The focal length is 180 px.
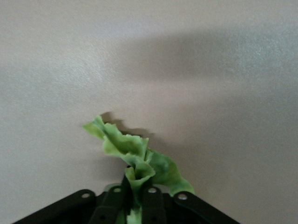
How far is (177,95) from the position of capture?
13.9 cm

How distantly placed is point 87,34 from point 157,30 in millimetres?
51

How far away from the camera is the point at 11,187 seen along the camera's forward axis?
0.548ft

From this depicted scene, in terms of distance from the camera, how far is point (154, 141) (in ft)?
0.490

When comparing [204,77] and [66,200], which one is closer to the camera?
[66,200]

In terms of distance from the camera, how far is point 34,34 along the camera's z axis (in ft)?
0.436

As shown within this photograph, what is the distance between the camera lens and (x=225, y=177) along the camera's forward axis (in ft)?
0.509

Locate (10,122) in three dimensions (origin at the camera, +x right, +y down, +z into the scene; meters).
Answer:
(-0.118, 0.007, 0.151)

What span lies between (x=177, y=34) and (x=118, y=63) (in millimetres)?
48

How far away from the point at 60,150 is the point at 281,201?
200 mm

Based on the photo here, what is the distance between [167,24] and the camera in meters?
0.127

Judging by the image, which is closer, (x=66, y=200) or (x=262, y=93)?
(x=66, y=200)

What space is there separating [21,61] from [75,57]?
4.3cm

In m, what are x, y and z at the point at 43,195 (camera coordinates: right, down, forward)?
(-0.100, 0.077, 0.168)

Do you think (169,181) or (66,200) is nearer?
(66,200)

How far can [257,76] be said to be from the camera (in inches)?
5.25

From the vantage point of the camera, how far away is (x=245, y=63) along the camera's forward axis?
0.132 metres
